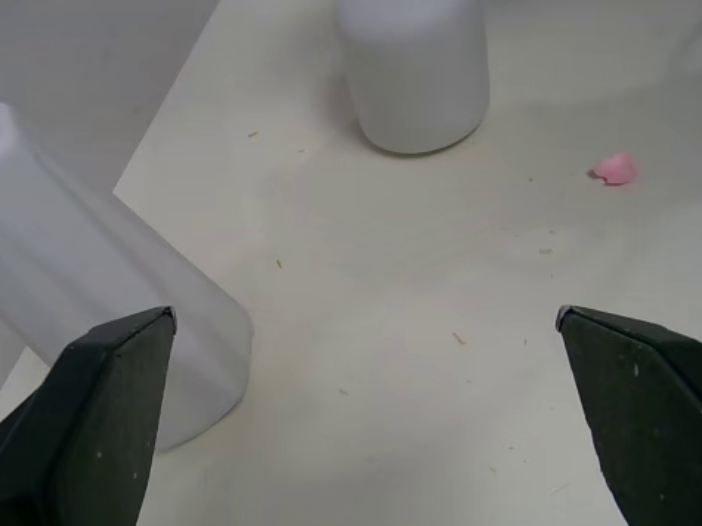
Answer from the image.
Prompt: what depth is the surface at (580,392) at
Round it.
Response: Its depth is about 10 cm.

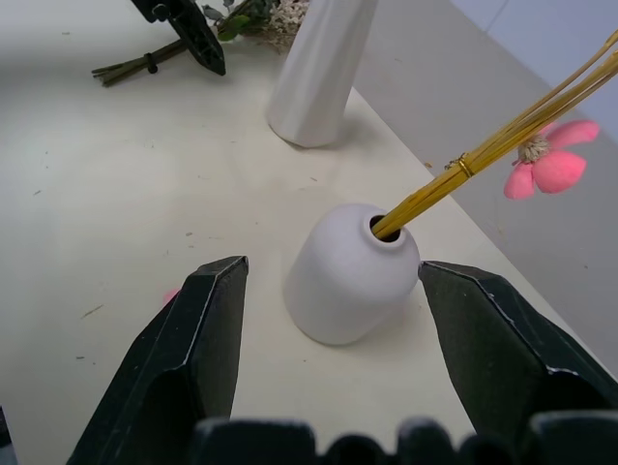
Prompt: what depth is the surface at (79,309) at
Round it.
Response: Its depth is about 23 cm.

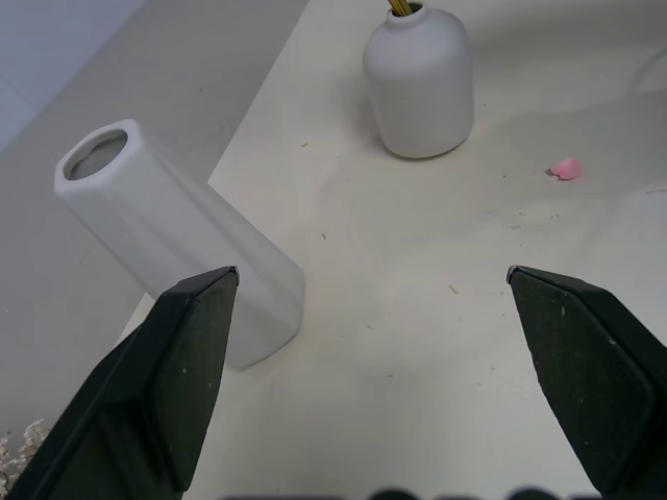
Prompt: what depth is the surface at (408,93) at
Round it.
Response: Its depth is about 27 cm.

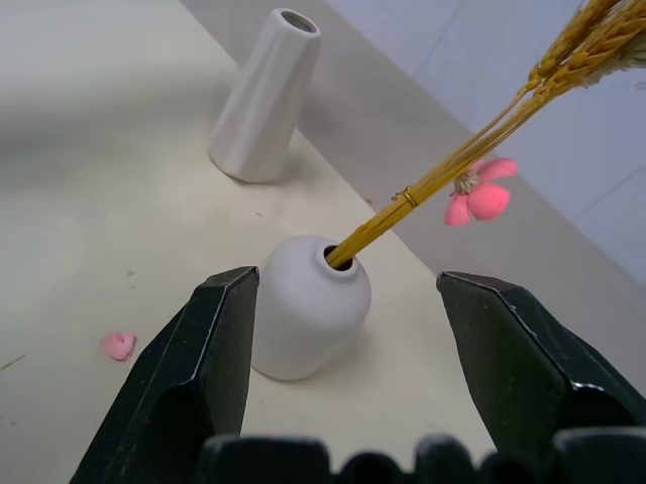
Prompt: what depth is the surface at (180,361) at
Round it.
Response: Its depth is about 6 cm.

